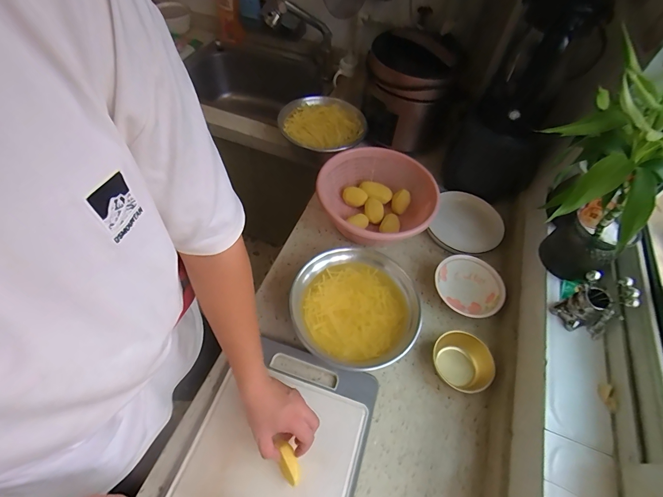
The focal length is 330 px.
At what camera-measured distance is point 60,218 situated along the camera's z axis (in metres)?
0.211

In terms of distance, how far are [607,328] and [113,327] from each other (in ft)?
2.338

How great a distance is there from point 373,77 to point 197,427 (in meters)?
0.909

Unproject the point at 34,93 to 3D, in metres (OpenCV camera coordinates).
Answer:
(-0.160, -0.084, 0.181)

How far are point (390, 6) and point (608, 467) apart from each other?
1204mm

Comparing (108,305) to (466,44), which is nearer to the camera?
(108,305)

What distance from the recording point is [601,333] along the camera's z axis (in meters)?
0.572

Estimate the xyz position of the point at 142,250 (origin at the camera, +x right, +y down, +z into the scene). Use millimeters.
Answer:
(-162, 2, 288)

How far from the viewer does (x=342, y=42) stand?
1158 mm

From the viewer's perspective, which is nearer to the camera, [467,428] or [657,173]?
[657,173]

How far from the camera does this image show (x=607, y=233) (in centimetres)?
57.7

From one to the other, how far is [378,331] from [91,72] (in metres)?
0.594

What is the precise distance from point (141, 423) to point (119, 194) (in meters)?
0.422

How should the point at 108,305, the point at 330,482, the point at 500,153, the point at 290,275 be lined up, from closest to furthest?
the point at 108,305 → the point at 330,482 → the point at 290,275 → the point at 500,153

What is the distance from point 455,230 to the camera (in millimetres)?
897

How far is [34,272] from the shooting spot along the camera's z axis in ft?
0.689

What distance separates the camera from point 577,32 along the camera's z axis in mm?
612

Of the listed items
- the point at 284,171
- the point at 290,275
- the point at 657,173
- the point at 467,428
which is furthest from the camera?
the point at 284,171

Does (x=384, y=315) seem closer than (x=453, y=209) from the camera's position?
Yes

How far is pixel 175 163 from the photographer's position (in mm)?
300

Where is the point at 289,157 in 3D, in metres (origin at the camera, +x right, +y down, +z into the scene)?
(-0.126, -0.276, 1.010)

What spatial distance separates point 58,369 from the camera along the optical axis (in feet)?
0.841

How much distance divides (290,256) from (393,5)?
2.770 ft
